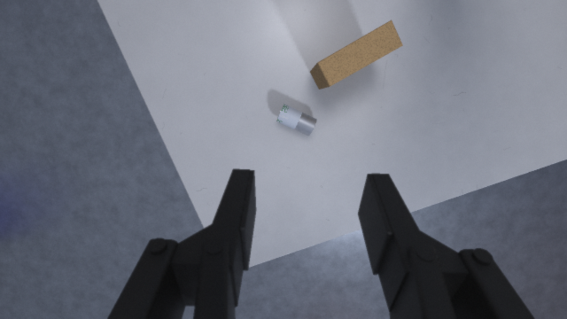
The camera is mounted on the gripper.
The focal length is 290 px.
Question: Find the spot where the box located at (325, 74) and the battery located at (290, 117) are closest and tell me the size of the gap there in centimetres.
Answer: 4 cm.

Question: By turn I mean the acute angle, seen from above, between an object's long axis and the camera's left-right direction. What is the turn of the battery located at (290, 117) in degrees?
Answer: 25°.

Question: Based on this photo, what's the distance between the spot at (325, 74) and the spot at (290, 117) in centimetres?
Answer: 10 cm.

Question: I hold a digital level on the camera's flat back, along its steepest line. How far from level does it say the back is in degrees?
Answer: 12°.

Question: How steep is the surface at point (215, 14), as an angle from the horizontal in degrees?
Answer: 0°.

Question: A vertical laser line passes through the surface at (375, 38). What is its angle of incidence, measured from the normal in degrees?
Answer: 0°.

